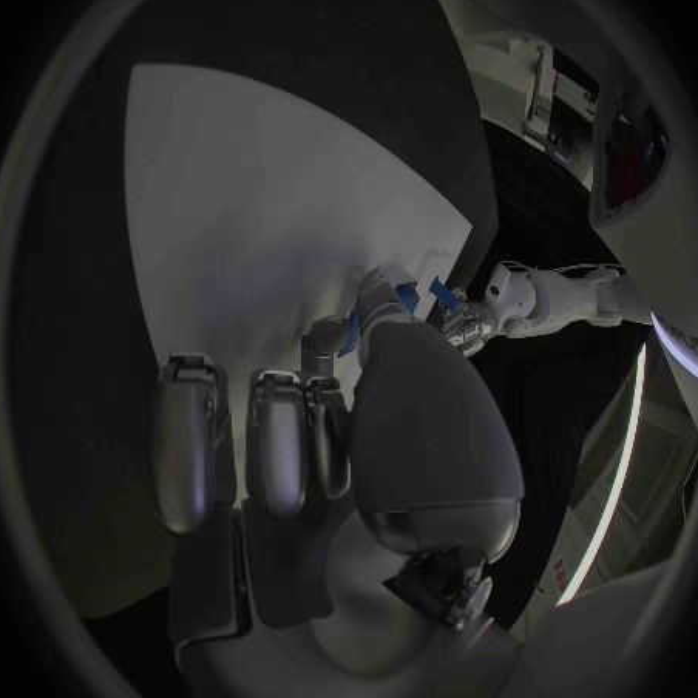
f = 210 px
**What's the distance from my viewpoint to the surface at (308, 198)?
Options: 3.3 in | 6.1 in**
3.3 in

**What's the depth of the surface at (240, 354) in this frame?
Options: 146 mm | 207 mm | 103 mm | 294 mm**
103 mm

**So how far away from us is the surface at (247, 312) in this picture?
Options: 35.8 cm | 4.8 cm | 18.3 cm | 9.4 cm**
9.4 cm

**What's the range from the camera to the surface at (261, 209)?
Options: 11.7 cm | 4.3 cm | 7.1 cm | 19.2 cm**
7.1 cm

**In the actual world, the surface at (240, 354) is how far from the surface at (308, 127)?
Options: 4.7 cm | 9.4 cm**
9.4 cm

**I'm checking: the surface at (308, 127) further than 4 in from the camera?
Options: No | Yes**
No

